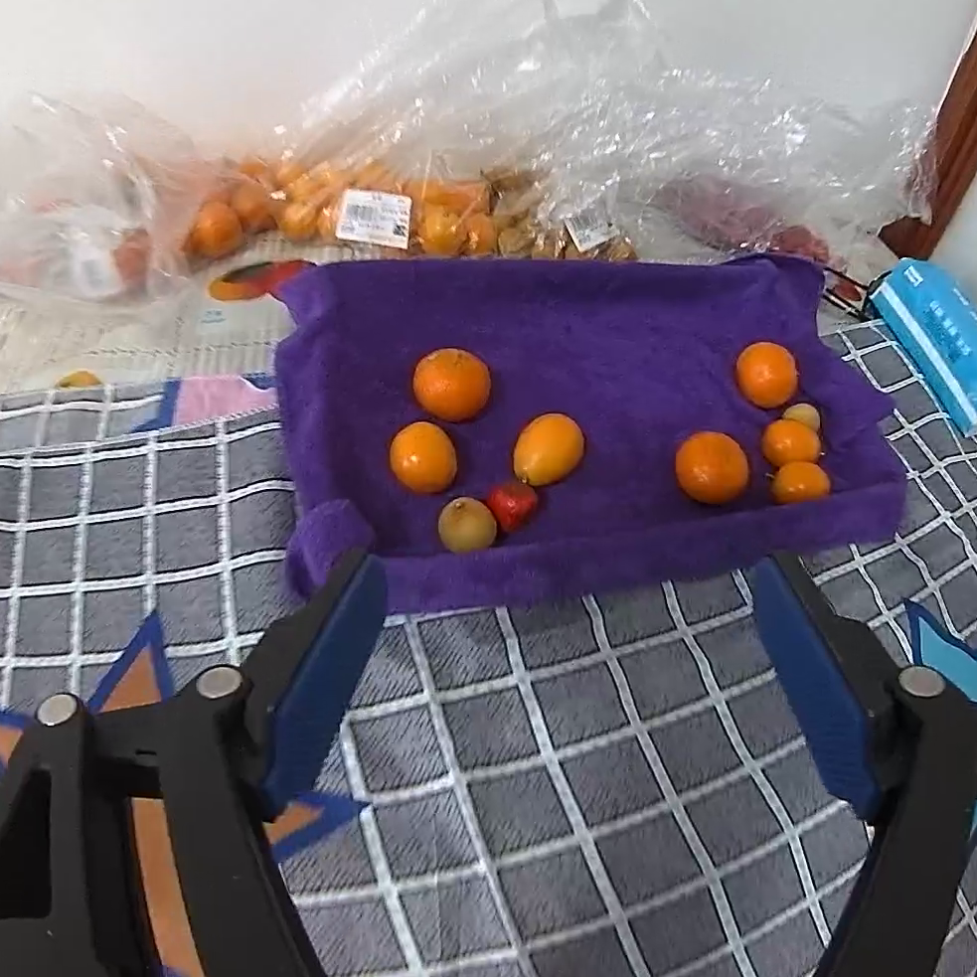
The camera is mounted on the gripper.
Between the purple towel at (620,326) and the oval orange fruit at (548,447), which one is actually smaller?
oval orange fruit

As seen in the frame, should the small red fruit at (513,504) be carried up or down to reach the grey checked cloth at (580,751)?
down

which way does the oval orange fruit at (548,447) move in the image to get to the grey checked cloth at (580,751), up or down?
down

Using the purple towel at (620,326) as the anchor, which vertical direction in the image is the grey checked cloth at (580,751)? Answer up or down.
down

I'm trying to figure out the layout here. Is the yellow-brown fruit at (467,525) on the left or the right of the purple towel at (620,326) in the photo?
left

